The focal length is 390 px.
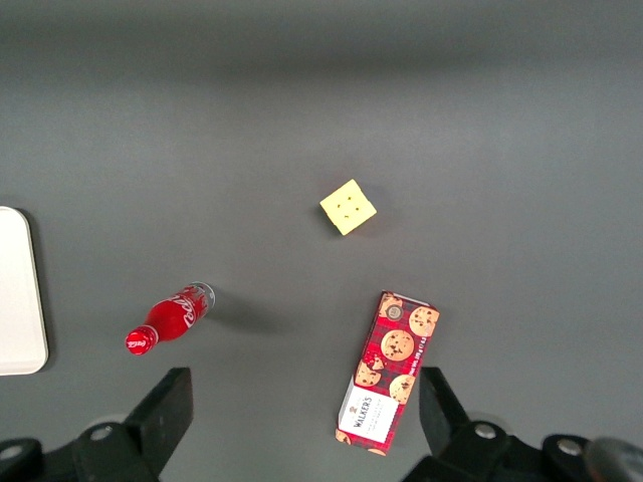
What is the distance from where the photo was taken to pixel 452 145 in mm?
570

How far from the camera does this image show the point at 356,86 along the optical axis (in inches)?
22.17

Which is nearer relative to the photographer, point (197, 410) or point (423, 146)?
point (423, 146)

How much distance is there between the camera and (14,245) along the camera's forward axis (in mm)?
596

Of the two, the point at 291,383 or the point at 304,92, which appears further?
the point at 291,383

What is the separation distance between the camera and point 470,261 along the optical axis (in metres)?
0.59

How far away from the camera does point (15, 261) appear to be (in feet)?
1.97

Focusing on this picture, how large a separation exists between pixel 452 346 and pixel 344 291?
193 millimetres

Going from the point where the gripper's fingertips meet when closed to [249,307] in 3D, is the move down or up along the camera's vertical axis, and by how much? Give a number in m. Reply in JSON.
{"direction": "down", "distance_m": 0.051}

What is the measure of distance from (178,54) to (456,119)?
419mm

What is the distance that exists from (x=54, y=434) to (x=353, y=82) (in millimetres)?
741

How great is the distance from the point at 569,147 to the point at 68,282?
794 mm

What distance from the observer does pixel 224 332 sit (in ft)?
2.00

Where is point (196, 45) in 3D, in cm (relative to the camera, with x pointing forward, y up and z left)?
(56.0, 28.6, 18.9)

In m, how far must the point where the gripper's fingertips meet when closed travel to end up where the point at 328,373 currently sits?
0.49

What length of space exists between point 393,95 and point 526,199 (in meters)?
0.25

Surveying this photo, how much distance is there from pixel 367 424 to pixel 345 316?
163 millimetres

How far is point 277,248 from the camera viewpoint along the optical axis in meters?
0.59

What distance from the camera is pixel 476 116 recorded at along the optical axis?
565mm

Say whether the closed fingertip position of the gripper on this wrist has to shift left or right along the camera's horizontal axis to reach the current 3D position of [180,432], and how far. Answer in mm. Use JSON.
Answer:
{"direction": "left", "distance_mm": 40}

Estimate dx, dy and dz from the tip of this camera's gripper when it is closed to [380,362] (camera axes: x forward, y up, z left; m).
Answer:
(0.414, -0.124, -0.089)

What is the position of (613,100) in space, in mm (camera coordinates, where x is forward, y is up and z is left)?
(560, 206, -419)

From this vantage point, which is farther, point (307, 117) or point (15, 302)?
point (15, 302)

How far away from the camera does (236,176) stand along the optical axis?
58.1 centimetres

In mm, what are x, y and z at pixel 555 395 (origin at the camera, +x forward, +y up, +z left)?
(614, -247, -366)
